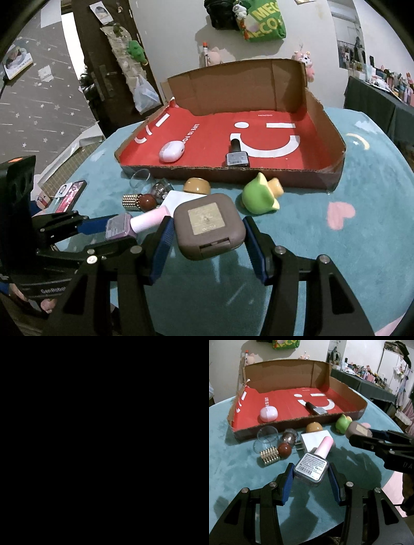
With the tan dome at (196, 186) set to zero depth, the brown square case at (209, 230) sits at -9.2 cm.
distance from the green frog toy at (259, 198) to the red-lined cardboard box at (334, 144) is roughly 12.3 cm
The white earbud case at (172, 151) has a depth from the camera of 27.9 cm.
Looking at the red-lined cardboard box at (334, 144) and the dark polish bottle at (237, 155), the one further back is the dark polish bottle.
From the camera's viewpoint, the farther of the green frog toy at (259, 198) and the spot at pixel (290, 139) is the spot at pixel (290, 139).
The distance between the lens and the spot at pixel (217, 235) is 9.9 cm.
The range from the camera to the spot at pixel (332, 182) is 15.1 cm.
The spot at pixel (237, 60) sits 101.4 cm from the camera.
